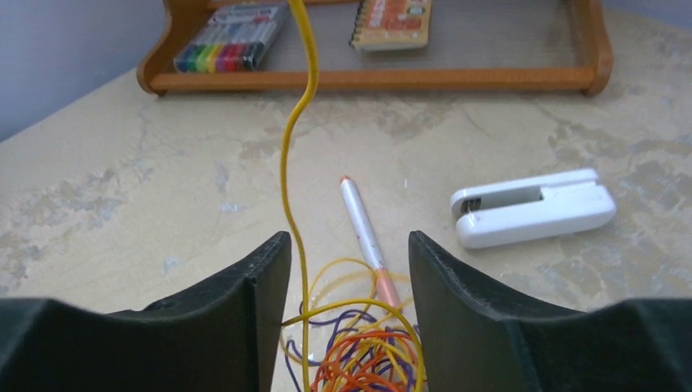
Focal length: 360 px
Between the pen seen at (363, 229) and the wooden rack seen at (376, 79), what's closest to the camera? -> the pen
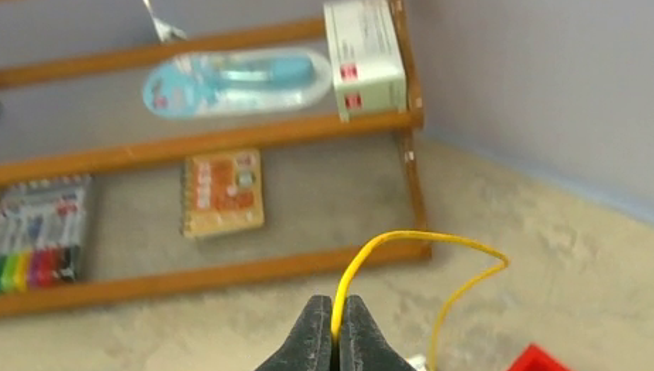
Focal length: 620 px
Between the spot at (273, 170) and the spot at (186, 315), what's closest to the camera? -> the spot at (186, 315)
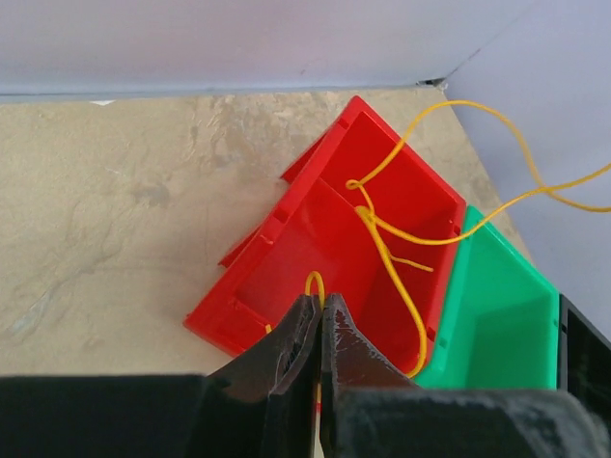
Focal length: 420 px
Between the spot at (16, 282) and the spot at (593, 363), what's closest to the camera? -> the spot at (16, 282)
